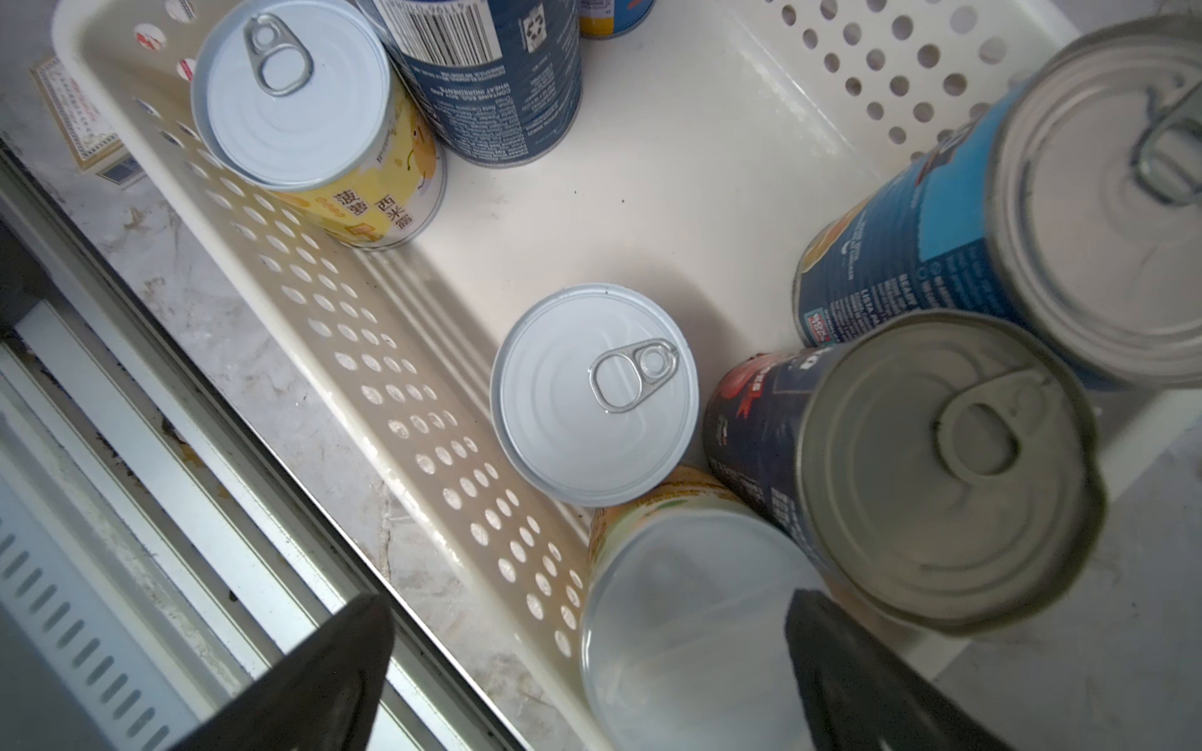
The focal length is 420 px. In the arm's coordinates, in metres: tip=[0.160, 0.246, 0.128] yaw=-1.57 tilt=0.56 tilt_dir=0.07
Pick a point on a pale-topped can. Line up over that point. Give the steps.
Pale-topped can: at (690, 623)
Going straight down, the gripper lands at: (599, 569)
Offset right in the image: about 0.026 m
Offset up in the image: about -0.013 m
Image right, in the arm's axes = (cos(yaw), sin(yaw)) = (cos(-1.57), sin(-1.57)) = (0.001, -1.000)
Image up, in the arm's axes = (-sin(yaw), cos(yaw)) = (1.000, 0.001)
Move = offset right * image right + offset up * image up = 0.026 * (0.001, -1.000) + (-0.013) * (1.000, 0.001) = (-0.013, -0.026) m
New position = tip + move = (0.160, 0.246) + (-0.013, -0.026) = (0.147, 0.220) m
Distance to move = sqrt((-0.013)^2 + (-0.026)^2) = 0.029 m
Lined up to begin with (within 0.02 m)? 0.029 >= 0.02, so no
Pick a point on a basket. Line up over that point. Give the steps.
Basket: at (391, 364)
Going straight down, the gripper lands at: (599, 569)
Offset right in the image: about -0.090 m
Offset up in the image: about 0.061 m
Image right, in the arm's axes = (cos(yaw), sin(yaw)) = (cos(-1.57), sin(-1.57)) = (0.001, -1.000)
Image up, in the arm's axes = (-sin(yaw), cos(yaw)) = (1.000, 0.001)
Move = offset right * image right + offset up * image up = -0.090 * (0.001, -1.000) + 0.061 * (1.000, 0.001) = (0.061, 0.090) m
New position = tip + move = (0.160, 0.246) + (0.061, 0.090) = (0.221, 0.336) m
Distance to move = sqrt(0.061^2 + 0.090^2) = 0.109 m
Lined up to begin with (within 0.02 m)? 0.109 >= 0.02, so no
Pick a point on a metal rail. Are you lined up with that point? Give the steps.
Metal rail: at (213, 521)
Going straight down, the gripper lands at: (599, 569)
Offset right in the image: about -0.199 m
Offset up in the image: about -0.010 m (as if seen from straight overhead; perspective puts the point's pixel above the landing spot)
Image right, in the arm's axes = (cos(yaw), sin(yaw)) = (cos(-1.57), sin(-1.57)) = (0.001, -1.000)
Image up, in the arm's axes = (-sin(yaw), cos(yaw)) = (1.000, 0.001)
Move = offset right * image right + offset up * image up = -0.199 * (0.001, -1.000) + (-0.010) * (1.000, 0.001) = (-0.010, 0.199) m
New position = tip + move = (0.160, 0.246) + (-0.010, 0.199) = (0.150, 0.445) m
Distance to move = sqrt((-0.010)^2 + 0.199^2) = 0.199 m
Lined up (within 0.02 m)? 0.199 >= 0.02, so no
